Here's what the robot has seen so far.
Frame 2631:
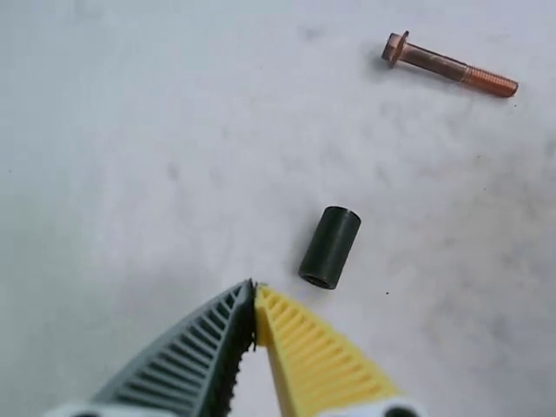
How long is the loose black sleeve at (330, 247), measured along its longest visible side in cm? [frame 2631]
3.5
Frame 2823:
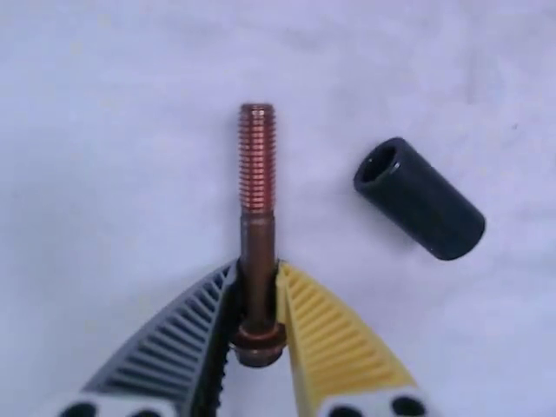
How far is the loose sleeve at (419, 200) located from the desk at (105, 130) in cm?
9.0
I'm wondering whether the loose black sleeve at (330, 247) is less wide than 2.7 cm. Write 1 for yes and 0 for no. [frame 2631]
1
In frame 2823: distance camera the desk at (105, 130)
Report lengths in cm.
11.0
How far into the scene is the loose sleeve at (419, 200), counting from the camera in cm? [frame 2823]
10.9
